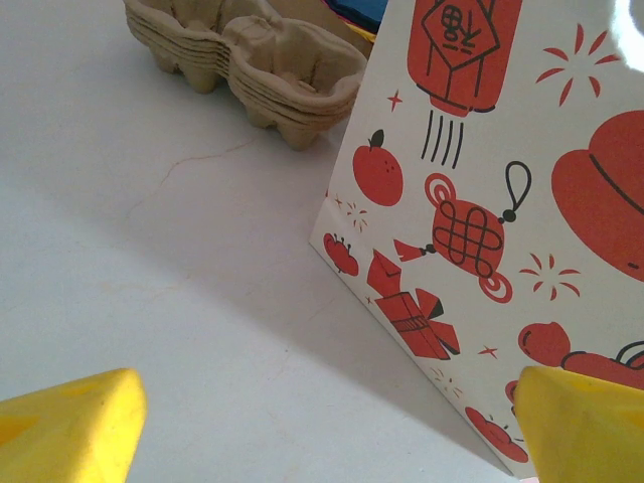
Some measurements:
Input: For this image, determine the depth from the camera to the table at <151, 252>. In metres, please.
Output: 0.272
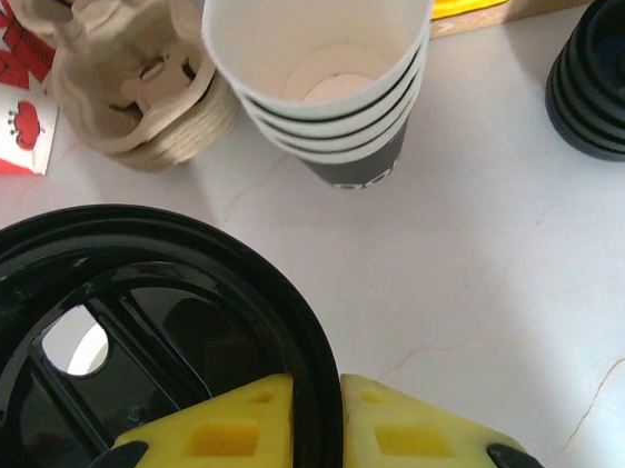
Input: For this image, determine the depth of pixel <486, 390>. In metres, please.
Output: 0.272
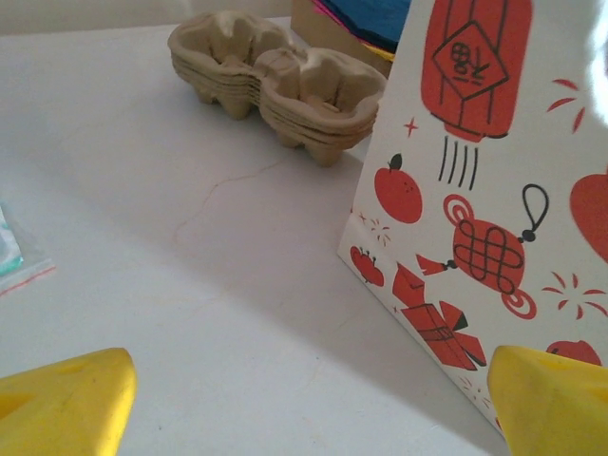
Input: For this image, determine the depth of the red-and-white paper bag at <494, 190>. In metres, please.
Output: 0.155
